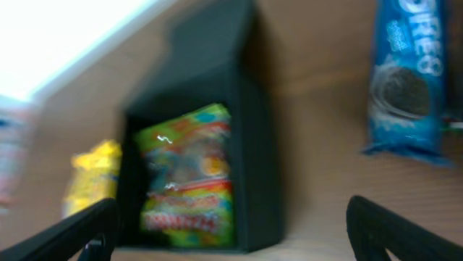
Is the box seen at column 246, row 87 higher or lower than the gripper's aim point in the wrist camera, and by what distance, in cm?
Up: 0.7 centimeters

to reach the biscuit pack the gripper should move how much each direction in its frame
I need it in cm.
Right: 13.8 centimeters, up: 3.1 centimeters, forward: 10.7 centimeters

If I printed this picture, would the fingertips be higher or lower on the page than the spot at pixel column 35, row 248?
Higher

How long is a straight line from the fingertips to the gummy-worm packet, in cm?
21.1 centimeters

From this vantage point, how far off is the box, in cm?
25.2 centimeters

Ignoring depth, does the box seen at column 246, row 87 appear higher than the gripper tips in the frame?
Yes

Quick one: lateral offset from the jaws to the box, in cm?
Right: 1.7 centimeters

